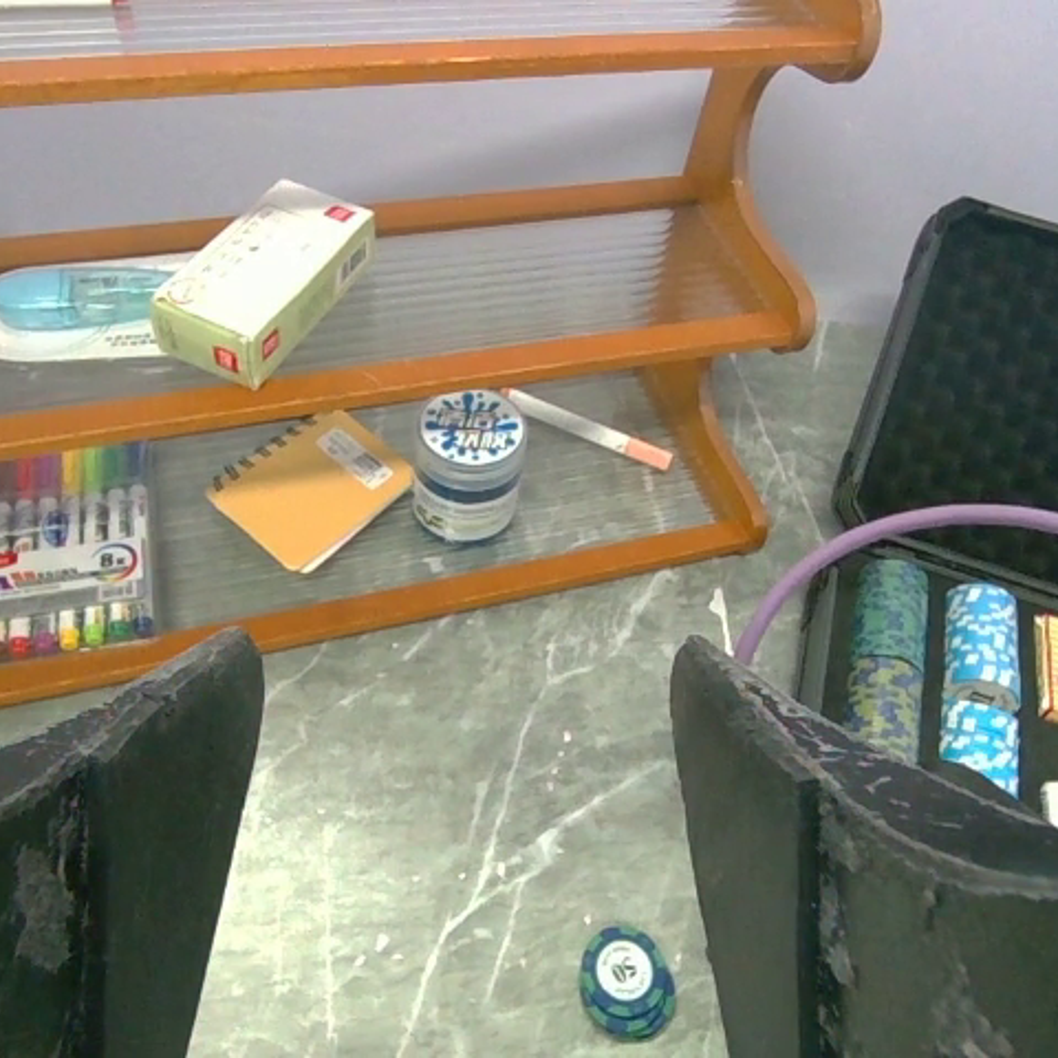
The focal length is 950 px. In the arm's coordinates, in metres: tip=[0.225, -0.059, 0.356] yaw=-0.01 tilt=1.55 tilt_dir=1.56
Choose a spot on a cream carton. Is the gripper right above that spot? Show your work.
Cream carton: at (256, 287)
Going straight down, the gripper lands at: (388, 1052)
Offset right in the image: about -0.089 m
Offset up in the image: about 0.277 m
Image right, in the arm's axes = (cos(yaw), sin(yaw)) = (cos(-0.01), sin(-0.01)) = (1.000, -0.010)
Image up, in the arm's axes = (-sin(yaw), cos(yaw)) = (0.010, 1.000)
Move = offset right * image right + offset up * image up = -0.089 * (1.000, -0.010) + 0.277 * (0.010, 1.000) = (-0.086, 0.278) m
Target = tip + move = (0.225, -0.059) + (-0.086, 0.278) = (0.139, 0.219) m
Distance to move = sqrt((-0.086)^2 + 0.278^2) = 0.291 m
Lined up (within 0.02 m)? 0.291 >= 0.02, so no
